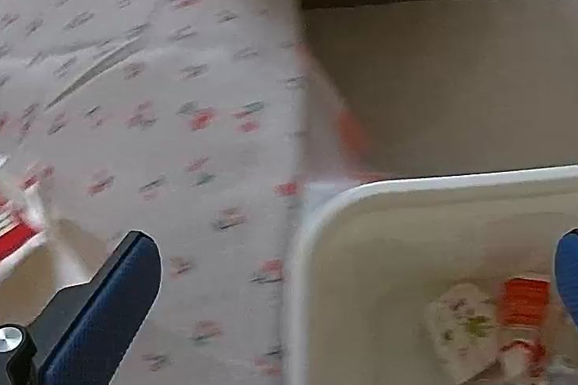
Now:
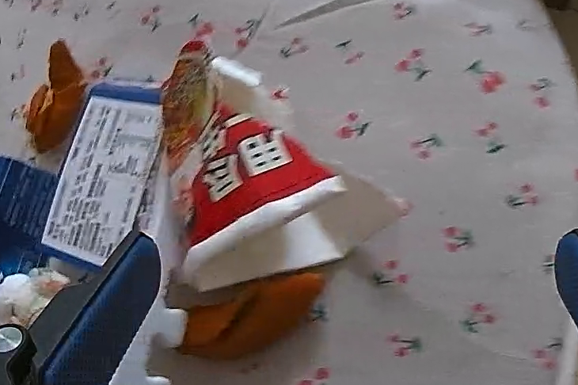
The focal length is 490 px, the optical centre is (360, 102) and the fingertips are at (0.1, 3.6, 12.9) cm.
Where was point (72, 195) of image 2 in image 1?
out of view
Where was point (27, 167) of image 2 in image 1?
out of view
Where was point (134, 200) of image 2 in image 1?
out of view
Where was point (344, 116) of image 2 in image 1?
[92, 176]
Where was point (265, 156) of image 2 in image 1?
out of view
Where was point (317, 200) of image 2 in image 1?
[28, 254]
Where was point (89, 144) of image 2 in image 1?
out of view
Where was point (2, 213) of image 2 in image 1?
out of view
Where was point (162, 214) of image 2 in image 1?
out of view
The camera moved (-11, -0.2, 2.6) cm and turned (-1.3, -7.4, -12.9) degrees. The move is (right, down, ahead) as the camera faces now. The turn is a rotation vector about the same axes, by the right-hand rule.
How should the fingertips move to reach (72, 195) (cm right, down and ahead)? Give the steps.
Same point in image 1: out of view, so can't triangulate
Estimated depth ≈ 20.2 cm
Right of the camera ≈ -13.8 cm
Down from the camera ≈ 4.4 cm
Offset = (right, down, depth) − fingertips = (-13.8, 4.4, 20.2) − (0.1, 3.6, 12.9) = (-13.9, 0.8, 7.3) cm
Would the fingertips close on that exact spot? no
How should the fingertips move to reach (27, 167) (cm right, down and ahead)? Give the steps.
Same point in image 1: out of view, so can't triangulate
Estimated depth ≈ 20.6 cm
Right of the camera ≈ -17.0 cm
Down from the camera ≈ 3.3 cm
Offset = (right, down, depth) − fingertips = (-17.0, 3.3, 20.6) − (0.1, 3.6, 12.9) = (-17.1, -0.3, 7.7) cm
Would the fingertips close on that exact spot? no
